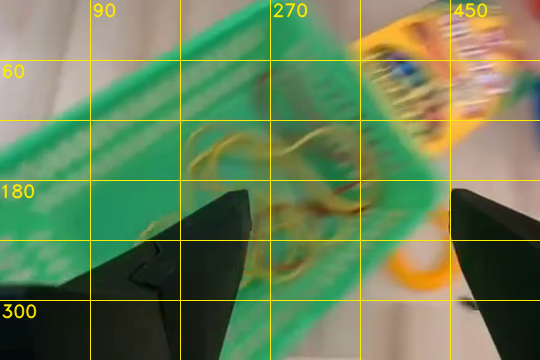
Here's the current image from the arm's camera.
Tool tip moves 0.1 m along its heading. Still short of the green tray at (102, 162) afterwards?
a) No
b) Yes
a)
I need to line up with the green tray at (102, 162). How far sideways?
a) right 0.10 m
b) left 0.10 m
b)
